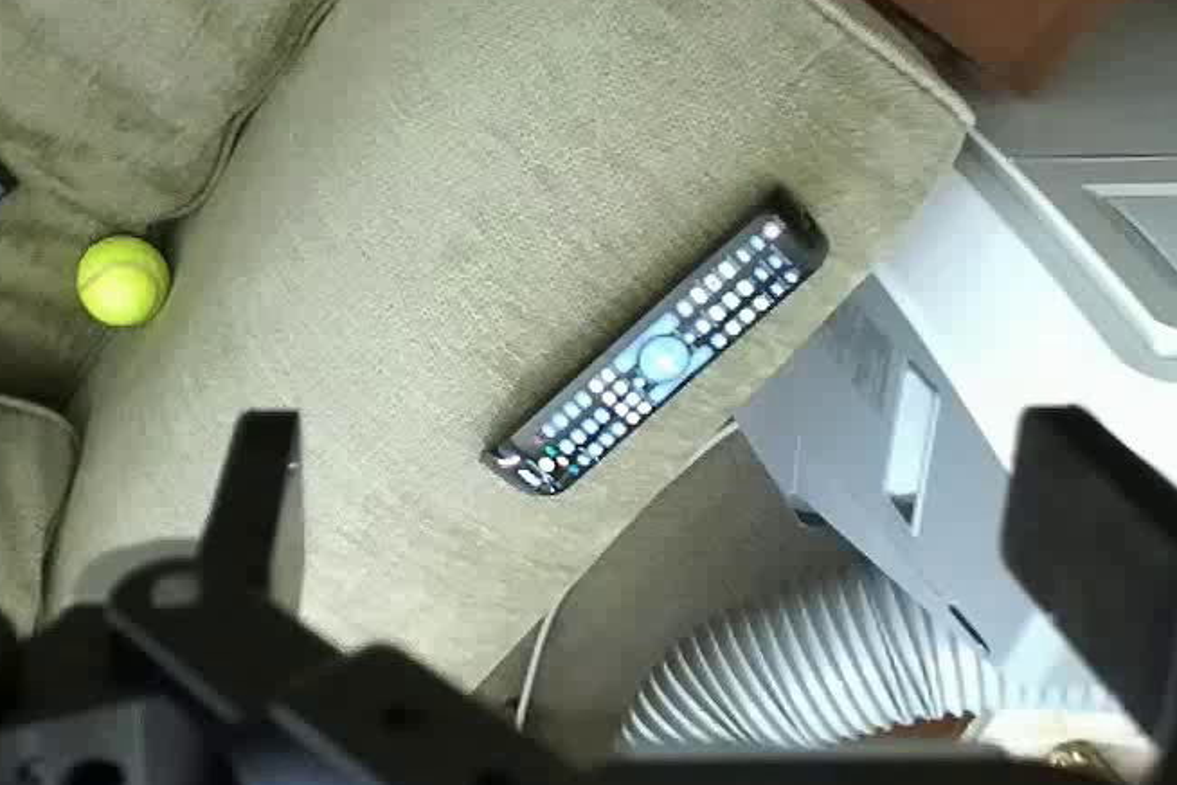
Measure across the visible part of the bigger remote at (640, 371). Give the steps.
True span ≈ 20.9 cm
Opposite edges: (513, 485), (810, 220)
Apparent span = √((810 − 513)² + (485 − 220)²) = 398 px
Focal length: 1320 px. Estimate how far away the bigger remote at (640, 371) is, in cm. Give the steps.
Depth = focal length × true span / apparent span = 1320 × 20.9 / 398 = 69.3 cm
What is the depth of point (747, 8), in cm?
67.3
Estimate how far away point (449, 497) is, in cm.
73.9
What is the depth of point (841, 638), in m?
0.99
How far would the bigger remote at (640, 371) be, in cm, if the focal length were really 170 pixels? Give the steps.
Depth = focal length × true span / apparent span = 170 × 20.9 / 398 = 8.9 cm
